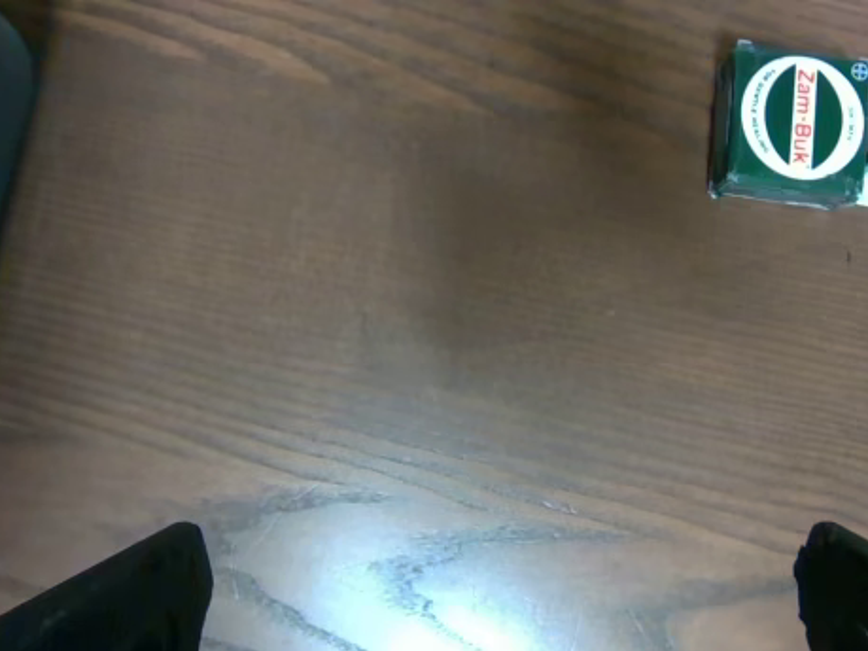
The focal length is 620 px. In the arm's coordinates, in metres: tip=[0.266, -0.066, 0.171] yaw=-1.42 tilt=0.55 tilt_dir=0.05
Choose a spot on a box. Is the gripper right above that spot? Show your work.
Box: pixel (789, 122)
Where the gripper would land: (472, 452)
Error right in the picture ≈ 0.134 m
Error up in the picture ≈ 0.142 m
Picture right, in the arm's axes = (cos(yaw), sin(yaw)) = (cos(-1.42), sin(-1.42)) = (0.150, -0.989)
Picture up, in the arm's axes = (-sin(yaw), cos(yaw)) = (0.989, 0.150)
Move = error right * picture right + error up * picture up = 0.134 * (0.150, -0.989) + 0.142 * (0.989, 0.150) = (0.161, -0.111) m
Goal = tip + move = (0.266, -0.066) + (0.161, -0.111) = (0.427, -0.177) m
Length of the move = sqrt(0.161^2 + (-0.111)^2) = 0.196 m
Lined up (within 0.02 m)? 0.196 >= 0.02, so no
